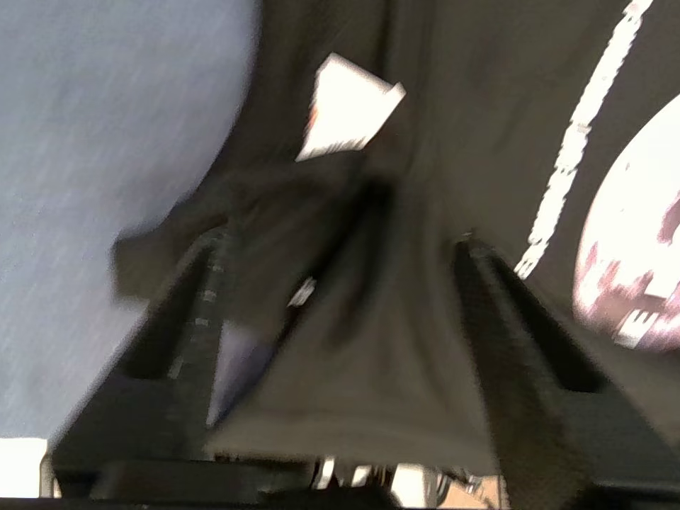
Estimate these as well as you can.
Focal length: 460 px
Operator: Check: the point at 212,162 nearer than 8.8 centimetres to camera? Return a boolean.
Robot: False
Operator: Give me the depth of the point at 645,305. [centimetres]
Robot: 22.3 centimetres
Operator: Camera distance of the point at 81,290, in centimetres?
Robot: 13.6 centimetres
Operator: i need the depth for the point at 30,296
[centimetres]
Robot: 13.2 centimetres
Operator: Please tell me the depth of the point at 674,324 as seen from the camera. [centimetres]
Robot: 23.3 centimetres
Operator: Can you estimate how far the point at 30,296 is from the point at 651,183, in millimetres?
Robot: 232 millimetres
